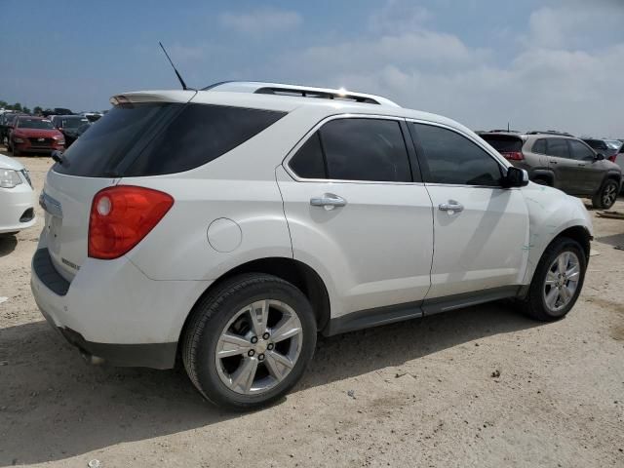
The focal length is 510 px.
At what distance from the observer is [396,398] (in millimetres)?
3135

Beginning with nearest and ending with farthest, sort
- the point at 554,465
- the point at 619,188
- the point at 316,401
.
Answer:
the point at 554,465, the point at 316,401, the point at 619,188

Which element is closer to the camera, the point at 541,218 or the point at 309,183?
the point at 309,183

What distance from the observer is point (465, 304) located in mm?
3822

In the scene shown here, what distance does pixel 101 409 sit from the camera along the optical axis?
288 cm

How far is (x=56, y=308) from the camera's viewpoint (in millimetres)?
2635

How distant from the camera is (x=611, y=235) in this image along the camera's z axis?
895 cm

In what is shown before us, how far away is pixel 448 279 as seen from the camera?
3629 millimetres

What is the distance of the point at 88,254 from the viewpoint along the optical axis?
250 cm

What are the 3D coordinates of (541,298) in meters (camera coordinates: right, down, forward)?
(1.94, 0.55, 4.34)

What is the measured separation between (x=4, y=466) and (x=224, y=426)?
3.37ft

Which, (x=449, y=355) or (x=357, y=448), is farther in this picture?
(x=449, y=355)

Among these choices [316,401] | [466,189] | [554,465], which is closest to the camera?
[554,465]

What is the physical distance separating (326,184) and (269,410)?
4.40 feet

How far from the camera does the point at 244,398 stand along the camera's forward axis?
2.83 m

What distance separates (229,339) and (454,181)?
1.99 m

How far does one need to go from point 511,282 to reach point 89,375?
316 cm

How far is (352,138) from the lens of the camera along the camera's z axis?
321 cm

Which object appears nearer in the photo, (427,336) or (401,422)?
(401,422)

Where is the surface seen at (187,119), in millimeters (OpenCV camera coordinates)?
(-651, -600, 2689)

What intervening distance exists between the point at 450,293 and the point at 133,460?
234cm

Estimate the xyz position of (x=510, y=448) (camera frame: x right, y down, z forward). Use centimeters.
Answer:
(103, 112, 268)

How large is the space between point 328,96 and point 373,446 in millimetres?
2197
